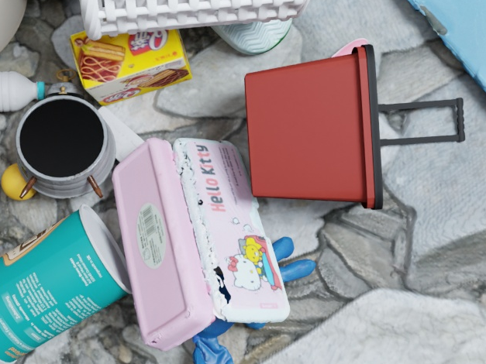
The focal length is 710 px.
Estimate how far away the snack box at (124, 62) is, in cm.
72.9
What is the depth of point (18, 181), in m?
0.735
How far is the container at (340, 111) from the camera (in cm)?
65.0
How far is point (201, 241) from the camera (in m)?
0.619
